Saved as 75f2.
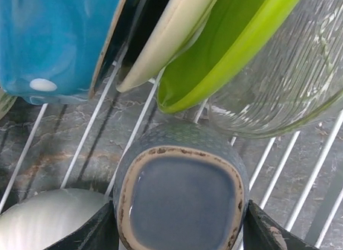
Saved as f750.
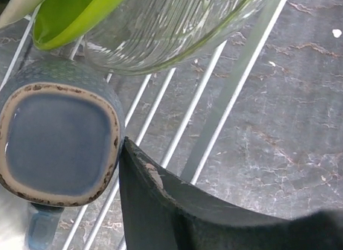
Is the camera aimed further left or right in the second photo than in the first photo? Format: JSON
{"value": "right"}

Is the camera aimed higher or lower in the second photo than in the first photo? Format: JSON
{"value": "lower"}

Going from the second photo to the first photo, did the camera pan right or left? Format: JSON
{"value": "left"}

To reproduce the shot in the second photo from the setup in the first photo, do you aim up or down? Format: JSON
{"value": "down"}

